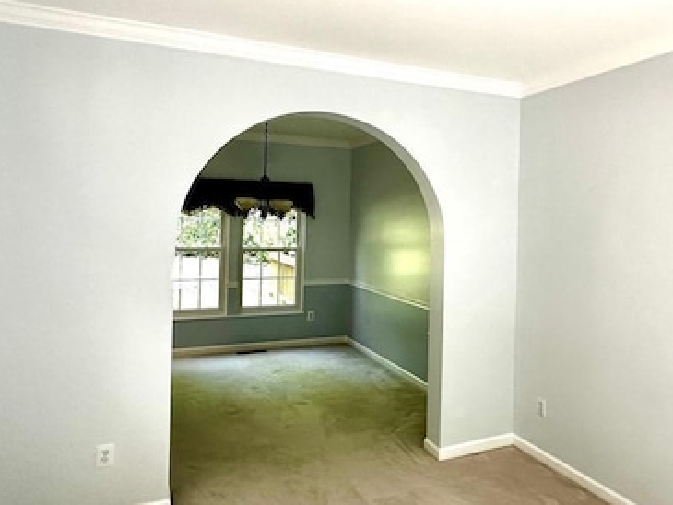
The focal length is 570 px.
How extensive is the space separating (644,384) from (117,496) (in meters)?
2.83

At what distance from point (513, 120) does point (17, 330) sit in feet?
10.4

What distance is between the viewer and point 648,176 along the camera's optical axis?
2881mm

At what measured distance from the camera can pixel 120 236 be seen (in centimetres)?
321

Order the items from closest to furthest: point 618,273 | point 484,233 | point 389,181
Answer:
point 618,273 < point 484,233 < point 389,181

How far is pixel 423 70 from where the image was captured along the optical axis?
362 cm

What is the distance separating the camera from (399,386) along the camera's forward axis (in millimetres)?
5681

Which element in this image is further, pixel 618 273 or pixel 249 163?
pixel 249 163

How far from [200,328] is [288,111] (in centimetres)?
439

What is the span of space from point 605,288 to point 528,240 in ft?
2.56

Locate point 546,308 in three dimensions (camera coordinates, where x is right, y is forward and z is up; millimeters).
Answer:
(1412, 3703, -375)

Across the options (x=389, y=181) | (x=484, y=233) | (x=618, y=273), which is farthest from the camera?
(x=389, y=181)

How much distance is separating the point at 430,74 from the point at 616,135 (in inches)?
49.4

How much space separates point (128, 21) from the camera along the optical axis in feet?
10.1

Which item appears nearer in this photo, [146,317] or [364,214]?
[146,317]

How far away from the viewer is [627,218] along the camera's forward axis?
3.03 metres

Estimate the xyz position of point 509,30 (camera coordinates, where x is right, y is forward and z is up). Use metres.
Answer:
(0.89, 2.78, 1.15)

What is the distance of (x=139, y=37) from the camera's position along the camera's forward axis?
10.3 feet

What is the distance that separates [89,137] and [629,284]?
297cm

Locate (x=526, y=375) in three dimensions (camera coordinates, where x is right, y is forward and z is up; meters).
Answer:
(1.34, 3.94, -0.86)

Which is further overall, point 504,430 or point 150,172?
point 504,430

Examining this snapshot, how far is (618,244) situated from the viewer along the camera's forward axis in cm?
309

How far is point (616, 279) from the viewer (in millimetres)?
3111
